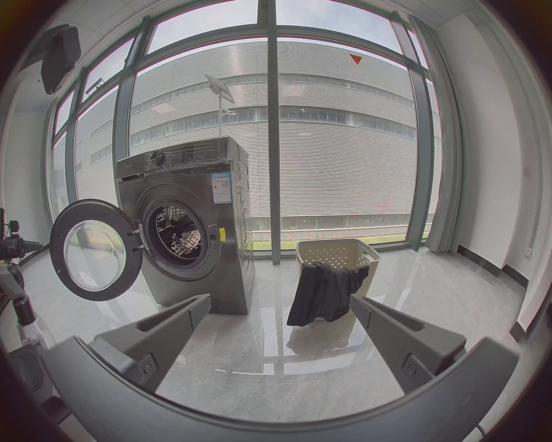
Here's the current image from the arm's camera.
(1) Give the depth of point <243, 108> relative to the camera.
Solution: 95.0 cm
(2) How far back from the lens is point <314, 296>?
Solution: 54.0 cm
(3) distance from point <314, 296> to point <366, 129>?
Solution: 130.5 cm
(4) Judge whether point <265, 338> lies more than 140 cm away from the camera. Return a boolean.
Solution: false
